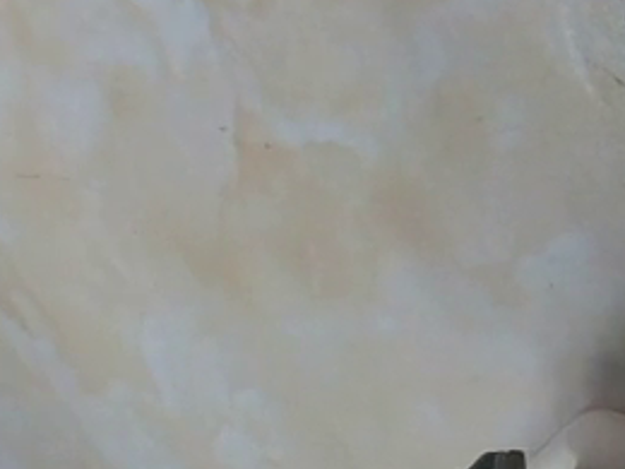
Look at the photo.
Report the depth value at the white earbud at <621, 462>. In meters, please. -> 0.142 m.
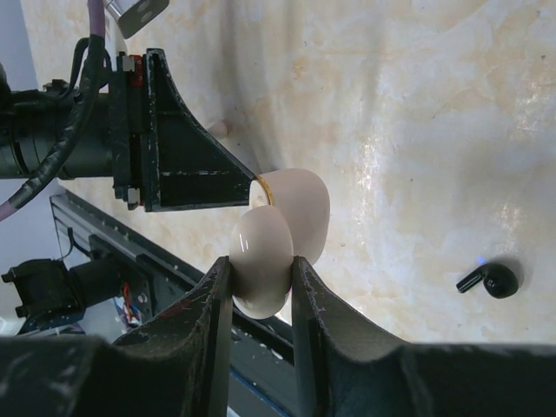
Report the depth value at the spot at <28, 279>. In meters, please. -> 0.455 m.
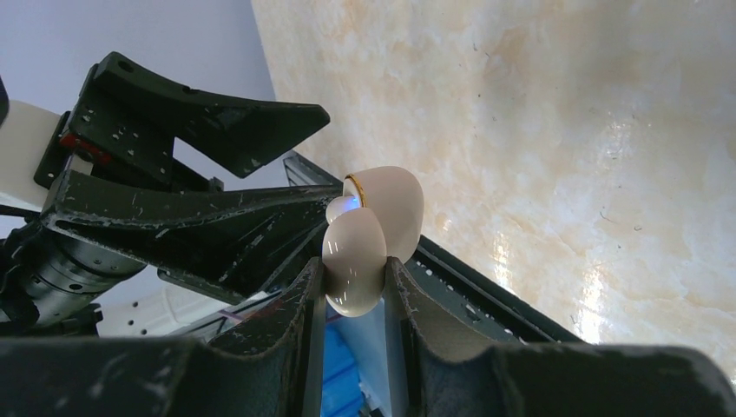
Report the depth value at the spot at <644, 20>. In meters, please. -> 0.151 m.
